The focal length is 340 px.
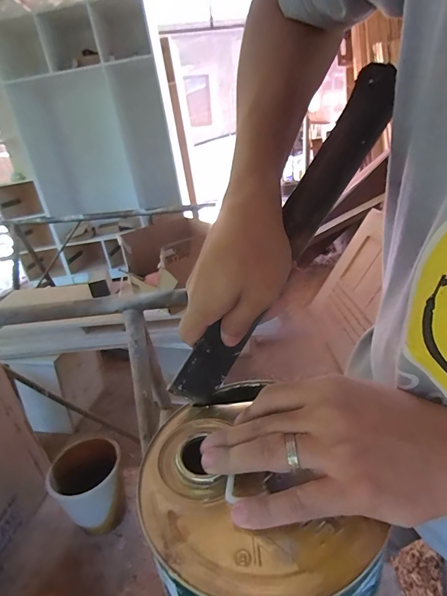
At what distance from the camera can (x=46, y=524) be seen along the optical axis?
0.400m

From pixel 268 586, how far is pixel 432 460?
110 mm

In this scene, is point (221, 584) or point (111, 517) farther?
point (111, 517)

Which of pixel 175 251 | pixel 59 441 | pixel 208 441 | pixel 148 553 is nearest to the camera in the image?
pixel 208 441

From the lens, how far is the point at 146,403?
869mm

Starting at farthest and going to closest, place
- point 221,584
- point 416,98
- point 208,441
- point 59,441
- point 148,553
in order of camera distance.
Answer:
point 59,441 → point 148,553 → point 208,441 → point 416,98 → point 221,584

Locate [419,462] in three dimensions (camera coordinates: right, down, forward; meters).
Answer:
(0.109, 0.091, 0.186)

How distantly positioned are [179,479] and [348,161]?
10.68 inches

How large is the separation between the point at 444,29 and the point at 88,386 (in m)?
1.787

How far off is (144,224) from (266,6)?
265.0 cm

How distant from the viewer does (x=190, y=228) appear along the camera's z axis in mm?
1576

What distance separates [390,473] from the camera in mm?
181

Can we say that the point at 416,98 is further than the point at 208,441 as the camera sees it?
No

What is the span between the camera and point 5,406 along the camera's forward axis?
384 millimetres

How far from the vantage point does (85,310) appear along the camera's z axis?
2.772 feet

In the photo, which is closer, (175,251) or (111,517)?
(111,517)

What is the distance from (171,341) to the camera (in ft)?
4.736

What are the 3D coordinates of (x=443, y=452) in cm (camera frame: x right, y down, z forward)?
(12.4, 8.7, 18.8)

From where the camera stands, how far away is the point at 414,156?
205mm

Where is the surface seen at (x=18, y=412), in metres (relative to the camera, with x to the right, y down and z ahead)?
(-0.246, 0.137, 0.402)

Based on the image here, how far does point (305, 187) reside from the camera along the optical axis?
0.269 m

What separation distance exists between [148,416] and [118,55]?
8.258 ft

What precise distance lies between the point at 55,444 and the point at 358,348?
1493mm
